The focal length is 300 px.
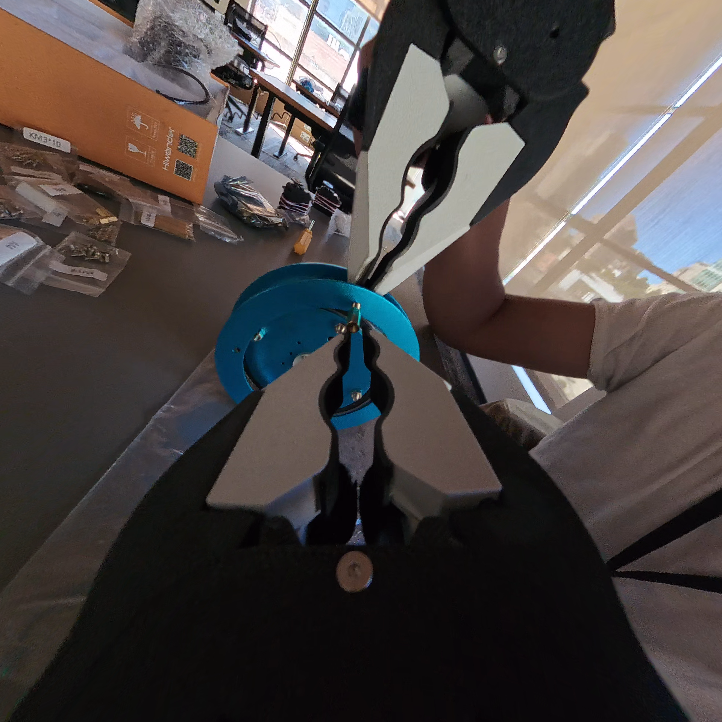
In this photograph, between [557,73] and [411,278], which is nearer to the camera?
[557,73]

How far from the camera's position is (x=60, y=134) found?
0.288m

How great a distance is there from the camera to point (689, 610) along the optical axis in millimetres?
270

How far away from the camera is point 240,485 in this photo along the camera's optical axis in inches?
2.65

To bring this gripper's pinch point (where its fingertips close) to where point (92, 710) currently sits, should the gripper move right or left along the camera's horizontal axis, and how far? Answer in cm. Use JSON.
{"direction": "left", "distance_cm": 3.3}

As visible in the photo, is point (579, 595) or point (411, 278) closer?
point (579, 595)

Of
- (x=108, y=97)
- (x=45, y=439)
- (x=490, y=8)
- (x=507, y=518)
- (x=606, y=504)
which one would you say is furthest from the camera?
(x=606, y=504)

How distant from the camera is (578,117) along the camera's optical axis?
257.8 centimetres

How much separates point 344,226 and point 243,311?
456mm

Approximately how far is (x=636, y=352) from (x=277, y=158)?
168.50 inches

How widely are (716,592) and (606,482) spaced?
4.59 inches

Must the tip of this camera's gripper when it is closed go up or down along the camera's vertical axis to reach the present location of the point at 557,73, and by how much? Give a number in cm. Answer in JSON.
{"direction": "up", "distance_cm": 10.7}

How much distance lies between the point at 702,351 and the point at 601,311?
9.6 centimetres

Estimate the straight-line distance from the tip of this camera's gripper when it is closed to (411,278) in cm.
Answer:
49.5

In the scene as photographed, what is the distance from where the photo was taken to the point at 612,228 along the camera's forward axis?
206.4 cm

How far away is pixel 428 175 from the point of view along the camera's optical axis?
16.4cm

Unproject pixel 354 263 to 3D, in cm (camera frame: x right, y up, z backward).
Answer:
(-0.4, 5.0, -15.4)

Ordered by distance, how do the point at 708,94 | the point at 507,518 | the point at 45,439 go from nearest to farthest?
the point at 507,518
the point at 45,439
the point at 708,94

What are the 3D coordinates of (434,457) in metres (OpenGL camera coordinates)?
(0.018, -0.024, -0.074)

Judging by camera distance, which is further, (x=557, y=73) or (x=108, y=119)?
(x=108, y=119)

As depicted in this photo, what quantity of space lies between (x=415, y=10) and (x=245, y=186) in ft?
1.228

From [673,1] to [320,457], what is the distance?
3.910 meters

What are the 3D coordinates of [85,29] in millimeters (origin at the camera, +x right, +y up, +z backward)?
(-344, 415, -379)

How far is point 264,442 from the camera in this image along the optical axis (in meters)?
0.077

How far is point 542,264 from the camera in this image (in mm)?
2471

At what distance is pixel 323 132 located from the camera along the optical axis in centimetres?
208.7

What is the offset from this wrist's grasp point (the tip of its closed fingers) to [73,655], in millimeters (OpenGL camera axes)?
(-42, -57, 109)
